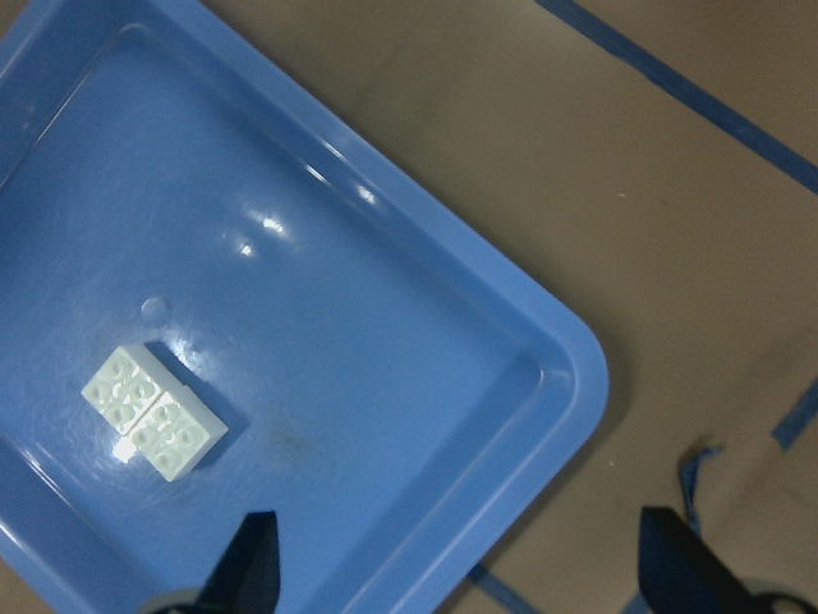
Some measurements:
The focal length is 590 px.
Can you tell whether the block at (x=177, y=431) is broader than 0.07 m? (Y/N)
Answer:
N.
